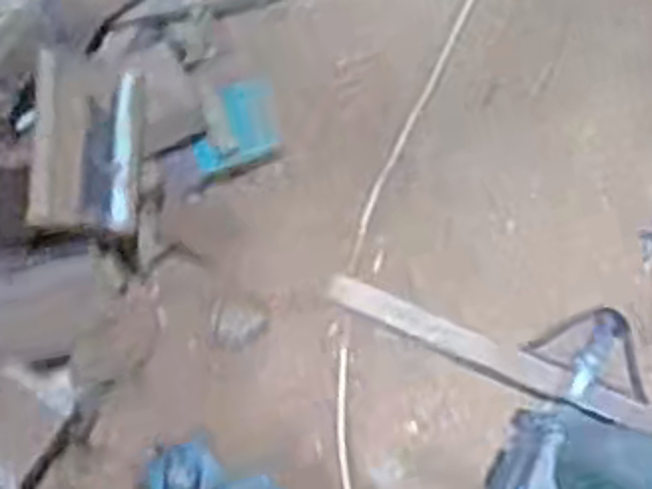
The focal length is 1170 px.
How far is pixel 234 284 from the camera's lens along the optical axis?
4.517 ft

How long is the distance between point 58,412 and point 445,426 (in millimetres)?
444

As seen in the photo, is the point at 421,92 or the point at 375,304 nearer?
the point at 375,304

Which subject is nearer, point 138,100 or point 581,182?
point 138,100

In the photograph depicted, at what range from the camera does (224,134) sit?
139.1 centimetres

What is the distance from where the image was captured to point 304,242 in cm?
139.2

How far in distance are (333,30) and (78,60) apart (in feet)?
0.98

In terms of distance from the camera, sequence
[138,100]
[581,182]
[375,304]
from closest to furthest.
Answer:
[375,304], [138,100], [581,182]

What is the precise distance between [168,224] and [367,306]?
0.68m

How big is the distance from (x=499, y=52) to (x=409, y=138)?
15.4cm

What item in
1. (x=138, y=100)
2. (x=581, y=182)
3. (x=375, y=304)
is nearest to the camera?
(x=375, y=304)

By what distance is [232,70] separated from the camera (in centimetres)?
139.3

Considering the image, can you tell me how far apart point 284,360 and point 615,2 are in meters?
0.60

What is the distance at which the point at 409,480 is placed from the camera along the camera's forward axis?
1.35 meters

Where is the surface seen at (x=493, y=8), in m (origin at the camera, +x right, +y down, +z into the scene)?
(0.204, -0.285, 1.444)

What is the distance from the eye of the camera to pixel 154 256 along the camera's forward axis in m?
1.36

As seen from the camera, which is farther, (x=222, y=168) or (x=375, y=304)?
(x=222, y=168)

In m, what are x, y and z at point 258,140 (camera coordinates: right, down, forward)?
(-0.080, -0.121, 1.393)

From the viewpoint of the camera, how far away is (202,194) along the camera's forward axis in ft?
4.53

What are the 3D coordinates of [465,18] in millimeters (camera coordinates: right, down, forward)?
(169, -272, 1439)

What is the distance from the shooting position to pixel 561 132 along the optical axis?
145.2 cm

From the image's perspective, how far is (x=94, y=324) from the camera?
1.33 meters

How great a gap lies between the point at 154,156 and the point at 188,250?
0.377ft
